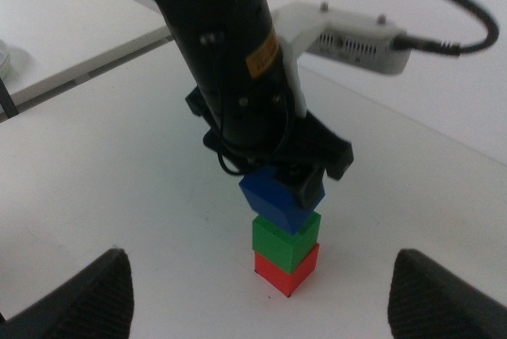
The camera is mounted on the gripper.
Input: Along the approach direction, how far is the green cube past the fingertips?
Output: around 25.8 cm
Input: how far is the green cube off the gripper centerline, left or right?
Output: right: 3.5 cm
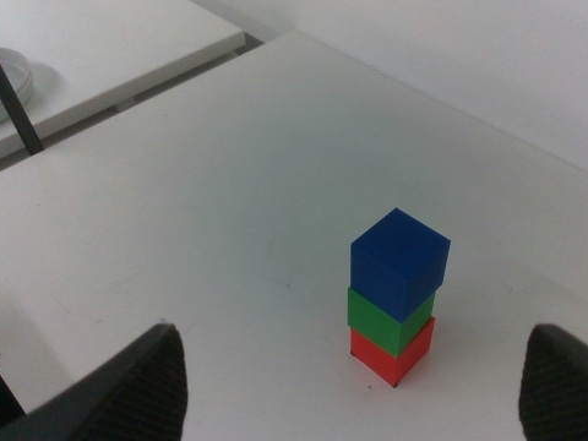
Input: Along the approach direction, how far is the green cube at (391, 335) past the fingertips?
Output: around 25.8 cm
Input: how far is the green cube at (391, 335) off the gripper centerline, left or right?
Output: right: 4.2 cm
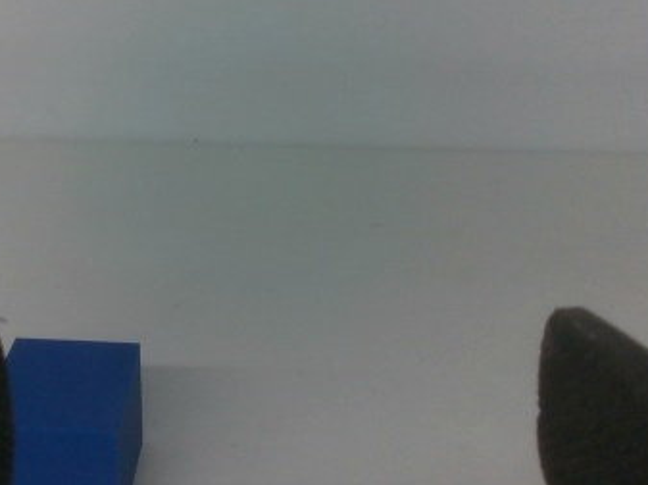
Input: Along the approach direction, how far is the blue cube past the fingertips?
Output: around 16.4 cm
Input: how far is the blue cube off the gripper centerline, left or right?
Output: left: 6.4 cm
